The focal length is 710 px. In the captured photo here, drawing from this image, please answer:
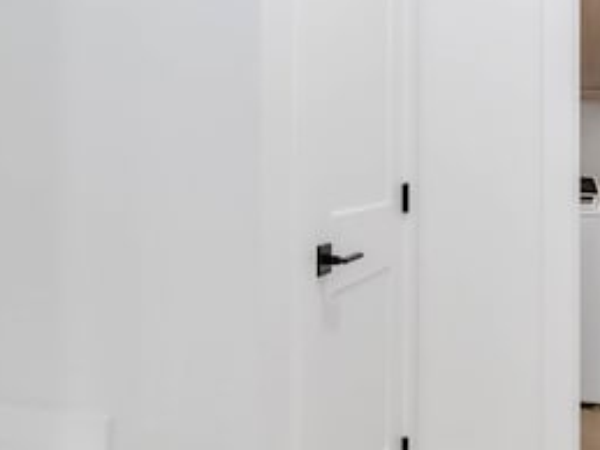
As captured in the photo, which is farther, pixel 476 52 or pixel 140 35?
pixel 476 52

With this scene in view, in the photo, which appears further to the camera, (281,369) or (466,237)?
(466,237)

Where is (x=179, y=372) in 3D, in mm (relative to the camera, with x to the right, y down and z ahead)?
(-205, 254, 1287)

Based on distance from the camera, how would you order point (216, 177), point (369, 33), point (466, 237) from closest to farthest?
point (216, 177)
point (369, 33)
point (466, 237)

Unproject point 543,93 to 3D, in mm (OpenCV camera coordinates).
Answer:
(699, -376, 1976)

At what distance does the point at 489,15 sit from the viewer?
79.9 inches

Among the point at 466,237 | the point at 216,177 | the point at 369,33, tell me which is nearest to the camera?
the point at 216,177

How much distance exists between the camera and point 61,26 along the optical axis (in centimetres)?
134

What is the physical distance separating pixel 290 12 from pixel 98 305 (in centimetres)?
64

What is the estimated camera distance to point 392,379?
2026 mm

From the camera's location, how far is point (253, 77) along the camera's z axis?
1.20 meters

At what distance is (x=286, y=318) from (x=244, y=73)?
45 cm

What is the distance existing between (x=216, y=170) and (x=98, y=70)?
301mm

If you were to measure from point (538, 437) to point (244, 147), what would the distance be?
1376mm

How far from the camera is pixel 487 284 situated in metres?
2.09

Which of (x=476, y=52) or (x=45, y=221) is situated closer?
(x=45, y=221)

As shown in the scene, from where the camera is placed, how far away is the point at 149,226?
129 centimetres

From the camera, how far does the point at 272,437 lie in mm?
1271

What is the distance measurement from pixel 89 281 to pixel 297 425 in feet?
1.55

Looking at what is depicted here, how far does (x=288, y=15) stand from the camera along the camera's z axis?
129 cm

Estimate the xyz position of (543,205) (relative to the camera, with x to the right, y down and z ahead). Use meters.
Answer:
(0.70, -0.06, 2.00)

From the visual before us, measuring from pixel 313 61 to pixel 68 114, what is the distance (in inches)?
18.9

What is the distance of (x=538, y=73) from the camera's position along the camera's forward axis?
1.98 meters
